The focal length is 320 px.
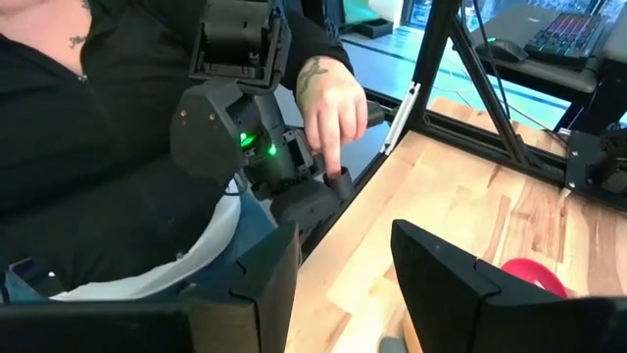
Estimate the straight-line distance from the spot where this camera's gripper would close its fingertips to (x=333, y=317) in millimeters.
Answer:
327

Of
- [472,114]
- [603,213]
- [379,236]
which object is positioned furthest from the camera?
[472,114]

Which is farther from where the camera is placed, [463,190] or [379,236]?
[463,190]

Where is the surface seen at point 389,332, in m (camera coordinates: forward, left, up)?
(0.386, -0.085, -0.189)

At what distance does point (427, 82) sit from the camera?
620 millimetres

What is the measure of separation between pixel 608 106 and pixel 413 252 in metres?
0.967

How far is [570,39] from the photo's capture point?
0.874 m

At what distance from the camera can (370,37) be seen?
130.81 inches

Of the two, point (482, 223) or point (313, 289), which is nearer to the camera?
point (313, 289)

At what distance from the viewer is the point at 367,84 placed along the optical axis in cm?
258.3

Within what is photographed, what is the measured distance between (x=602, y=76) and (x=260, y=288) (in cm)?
99.5

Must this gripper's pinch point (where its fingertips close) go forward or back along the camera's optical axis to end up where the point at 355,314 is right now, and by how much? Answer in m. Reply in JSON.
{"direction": "forward", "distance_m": 0.292}

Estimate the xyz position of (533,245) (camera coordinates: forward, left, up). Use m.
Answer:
(0.488, -0.332, -0.105)

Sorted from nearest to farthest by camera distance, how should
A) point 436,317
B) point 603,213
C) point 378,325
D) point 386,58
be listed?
point 436,317 < point 378,325 < point 603,213 < point 386,58

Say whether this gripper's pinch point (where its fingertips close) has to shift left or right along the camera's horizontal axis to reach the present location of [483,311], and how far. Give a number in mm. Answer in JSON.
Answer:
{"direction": "right", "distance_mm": 19}

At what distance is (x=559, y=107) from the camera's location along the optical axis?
92.6 centimetres

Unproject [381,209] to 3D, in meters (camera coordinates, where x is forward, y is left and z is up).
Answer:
(0.529, -0.103, -0.052)

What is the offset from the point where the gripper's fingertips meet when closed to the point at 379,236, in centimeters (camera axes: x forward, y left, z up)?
(38.0, -8.2, -7.1)

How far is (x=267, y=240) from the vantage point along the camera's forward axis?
8.7cm

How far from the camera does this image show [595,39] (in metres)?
0.864

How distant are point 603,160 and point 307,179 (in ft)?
1.875

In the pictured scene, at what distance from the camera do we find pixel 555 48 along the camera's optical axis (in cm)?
82.9

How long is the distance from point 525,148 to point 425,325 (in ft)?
2.096

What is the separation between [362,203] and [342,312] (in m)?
0.190

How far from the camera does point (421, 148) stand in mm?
653

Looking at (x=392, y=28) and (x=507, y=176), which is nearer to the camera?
(x=507, y=176)

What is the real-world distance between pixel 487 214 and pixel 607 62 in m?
0.529
